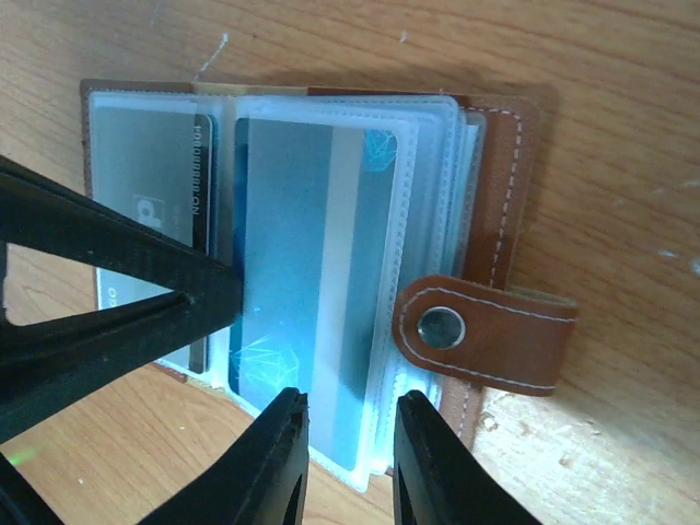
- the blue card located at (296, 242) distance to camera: 111 mm.
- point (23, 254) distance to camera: 209 mm.
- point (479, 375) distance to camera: 92 mm.
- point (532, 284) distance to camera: 100 mm.
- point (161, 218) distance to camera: 139 mm.
